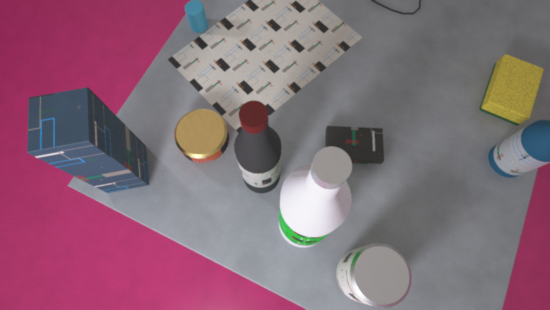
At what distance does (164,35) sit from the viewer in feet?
4.57

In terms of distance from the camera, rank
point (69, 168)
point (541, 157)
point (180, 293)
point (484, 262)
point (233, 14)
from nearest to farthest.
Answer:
1. point (69, 168)
2. point (541, 157)
3. point (484, 262)
4. point (233, 14)
5. point (180, 293)

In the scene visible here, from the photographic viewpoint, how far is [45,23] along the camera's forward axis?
1.41 meters

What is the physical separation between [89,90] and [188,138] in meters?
0.18

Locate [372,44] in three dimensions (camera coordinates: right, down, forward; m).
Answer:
(0.181, -0.205, 0.662)

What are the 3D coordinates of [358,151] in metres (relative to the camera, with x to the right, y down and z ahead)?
(0.133, -0.005, 0.569)

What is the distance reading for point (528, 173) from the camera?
1.904 feet

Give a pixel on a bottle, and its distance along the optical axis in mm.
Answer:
(258, 148), 410 mm

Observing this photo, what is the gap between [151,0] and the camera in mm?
1448

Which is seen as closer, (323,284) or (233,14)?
(323,284)

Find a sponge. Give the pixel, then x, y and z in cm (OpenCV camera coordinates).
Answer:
[512, 90], at (39.7, -10.8, 59.5)

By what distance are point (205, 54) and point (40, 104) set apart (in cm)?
31.4

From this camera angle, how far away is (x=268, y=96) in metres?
0.63

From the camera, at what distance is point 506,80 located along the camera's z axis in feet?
1.97

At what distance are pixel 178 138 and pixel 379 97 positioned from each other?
1.152ft

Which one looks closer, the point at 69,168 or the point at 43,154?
the point at 43,154

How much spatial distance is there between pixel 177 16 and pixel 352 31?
38.52 inches

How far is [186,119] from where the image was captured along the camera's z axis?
574 millimetres

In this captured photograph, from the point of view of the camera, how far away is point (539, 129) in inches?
19.21
